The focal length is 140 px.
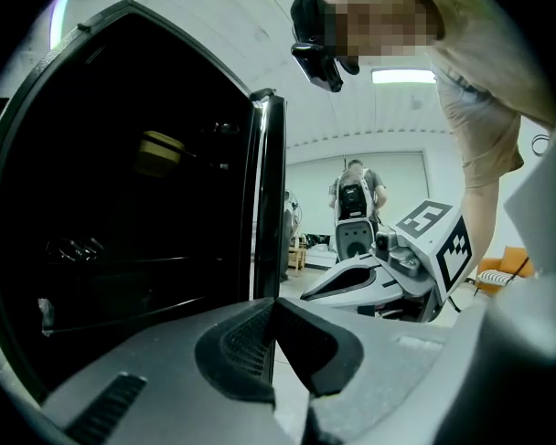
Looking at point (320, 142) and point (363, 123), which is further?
point (320, 142)

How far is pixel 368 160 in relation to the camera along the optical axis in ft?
8.237

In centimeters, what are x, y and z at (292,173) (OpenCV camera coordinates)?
(35.8, -124.9, 336.1)

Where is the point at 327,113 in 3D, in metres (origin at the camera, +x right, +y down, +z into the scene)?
(0.884, -1.940, 2.017)

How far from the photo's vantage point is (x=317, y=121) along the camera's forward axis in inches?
88.92

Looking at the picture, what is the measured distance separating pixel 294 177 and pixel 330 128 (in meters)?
1.381

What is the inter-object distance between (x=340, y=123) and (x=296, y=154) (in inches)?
48.41

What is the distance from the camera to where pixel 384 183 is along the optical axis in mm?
2377

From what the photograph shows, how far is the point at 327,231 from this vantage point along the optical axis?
2.897m

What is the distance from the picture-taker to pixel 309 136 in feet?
8.925

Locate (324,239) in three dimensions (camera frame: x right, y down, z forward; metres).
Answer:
(1.006, 0.376, 2.894)

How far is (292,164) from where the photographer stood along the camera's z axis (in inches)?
132.45

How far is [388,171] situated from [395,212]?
86.2cm

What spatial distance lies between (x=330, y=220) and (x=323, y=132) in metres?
1.888

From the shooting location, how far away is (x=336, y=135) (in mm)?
2561

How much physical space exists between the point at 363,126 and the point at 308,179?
1629 millimetres

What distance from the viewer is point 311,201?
122.58 inches

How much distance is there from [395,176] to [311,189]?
184.6 centimetres

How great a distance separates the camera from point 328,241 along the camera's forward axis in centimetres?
282.9
